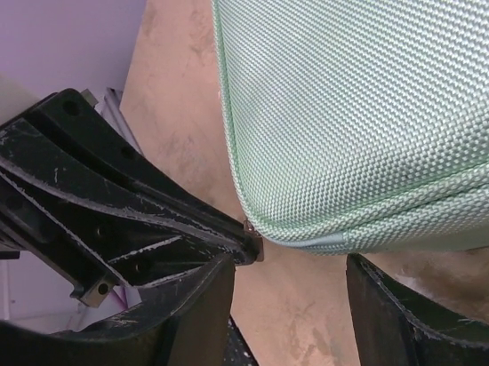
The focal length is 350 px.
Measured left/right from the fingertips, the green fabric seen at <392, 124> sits 0.027m right.
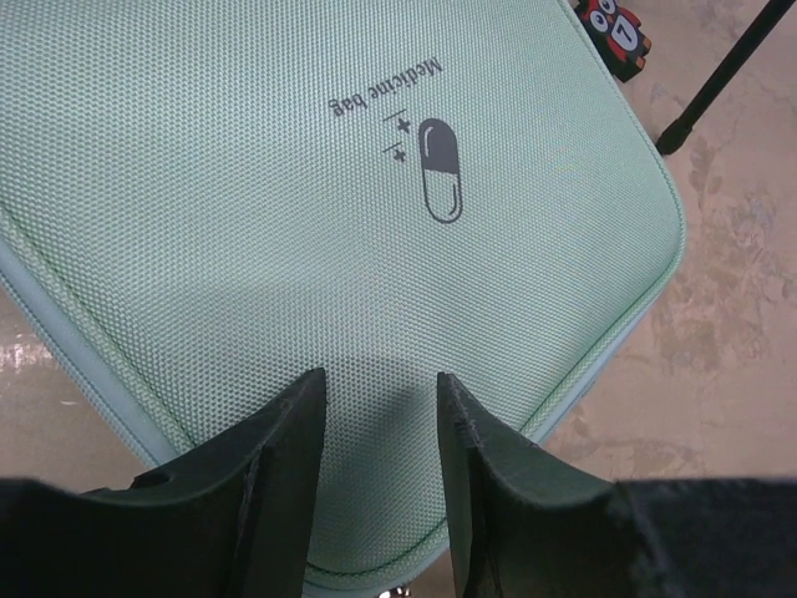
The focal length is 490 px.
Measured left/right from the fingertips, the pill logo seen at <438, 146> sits 0.021m right.
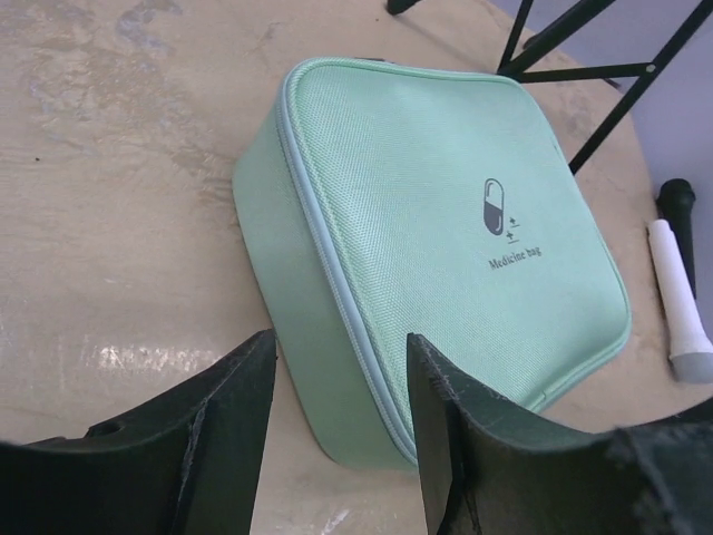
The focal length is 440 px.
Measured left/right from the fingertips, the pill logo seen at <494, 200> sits 0.091m right.
